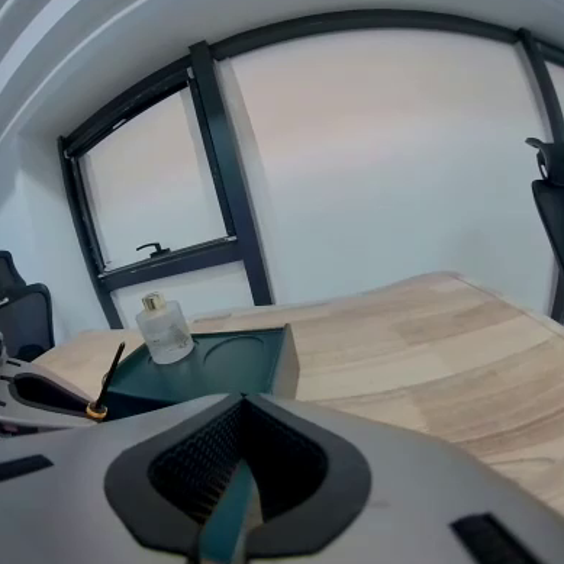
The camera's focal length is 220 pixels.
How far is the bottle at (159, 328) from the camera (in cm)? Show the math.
Real span ~ 6.3 cm
Edges: (142, 336), (185, 318)
Span in pixels = sqrt((185 - 142)**2 + (336 - 318)**2) = 47 px
Distance = focal length * real span / span in pixels = 220 * 6.3 / 47 = 29.5 cm
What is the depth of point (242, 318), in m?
0.552
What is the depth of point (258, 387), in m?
0.199
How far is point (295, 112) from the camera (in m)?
0.708
